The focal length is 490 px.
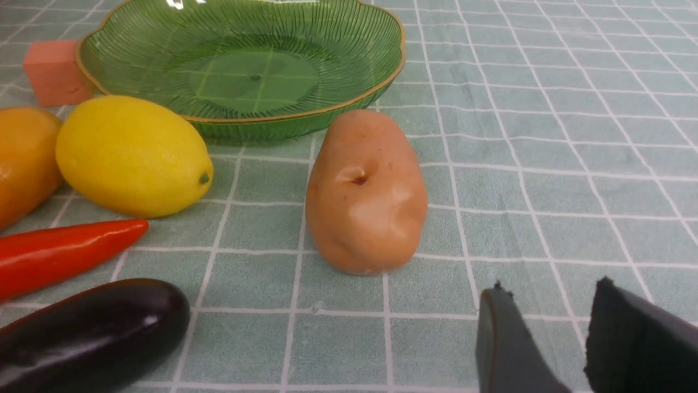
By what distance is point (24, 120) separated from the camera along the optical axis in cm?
27.9

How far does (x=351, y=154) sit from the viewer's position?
0.245 meters

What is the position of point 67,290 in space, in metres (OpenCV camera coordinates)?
(-0.151, 0.044, 0.257)

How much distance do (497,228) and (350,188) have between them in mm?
113

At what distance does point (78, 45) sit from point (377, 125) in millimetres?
250

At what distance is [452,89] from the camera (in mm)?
425

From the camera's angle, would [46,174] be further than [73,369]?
Yes

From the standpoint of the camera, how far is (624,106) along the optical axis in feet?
1.361

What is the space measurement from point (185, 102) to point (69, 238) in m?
0.167

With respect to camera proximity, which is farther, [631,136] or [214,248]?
[631,136]

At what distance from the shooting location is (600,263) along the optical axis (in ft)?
0.940

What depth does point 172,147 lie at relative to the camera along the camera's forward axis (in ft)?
0.880

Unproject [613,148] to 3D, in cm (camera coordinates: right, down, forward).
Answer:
(18.9, -4.2, 37.0)

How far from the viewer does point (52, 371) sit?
18.6cm

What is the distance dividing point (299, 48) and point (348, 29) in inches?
1.91

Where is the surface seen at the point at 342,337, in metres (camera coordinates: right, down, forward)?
(-0.008, 0.065, 0.243)

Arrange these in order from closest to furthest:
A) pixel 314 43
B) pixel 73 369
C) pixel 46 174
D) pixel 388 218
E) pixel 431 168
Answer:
pixel 73 369, pixel 388 218, pixel 46 174, pixel 431 168, pixel 314 43

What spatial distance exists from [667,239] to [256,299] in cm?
24.7

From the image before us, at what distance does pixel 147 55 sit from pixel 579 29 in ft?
1.418

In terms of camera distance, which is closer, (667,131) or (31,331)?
(31,331)

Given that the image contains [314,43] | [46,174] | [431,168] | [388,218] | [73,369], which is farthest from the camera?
[314,43]

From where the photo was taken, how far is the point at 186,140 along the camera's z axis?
10.91 inches

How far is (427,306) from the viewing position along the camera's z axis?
25.9 centimetres
